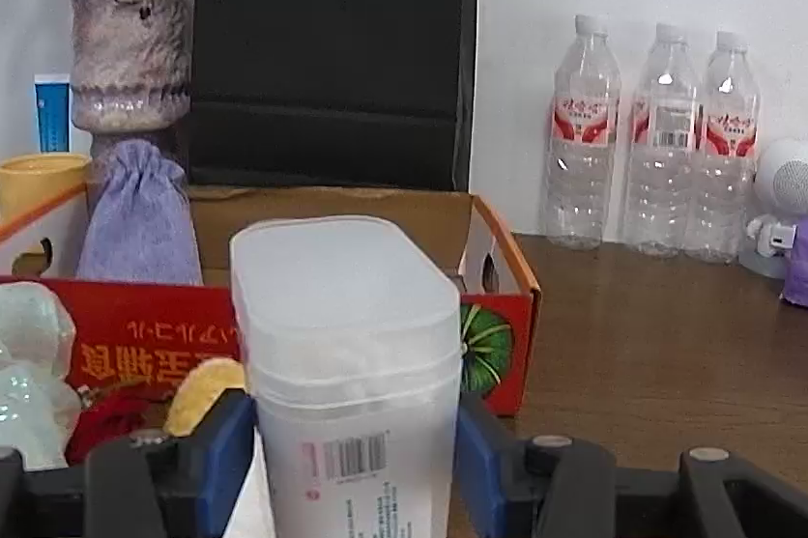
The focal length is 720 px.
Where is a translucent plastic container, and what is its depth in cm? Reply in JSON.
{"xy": [349, 318], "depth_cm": 11.9}
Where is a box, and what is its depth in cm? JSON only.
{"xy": [139, 335], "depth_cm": 36.2}
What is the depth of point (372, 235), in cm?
15.0
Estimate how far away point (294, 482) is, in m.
0.123
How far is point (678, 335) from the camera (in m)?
0.482
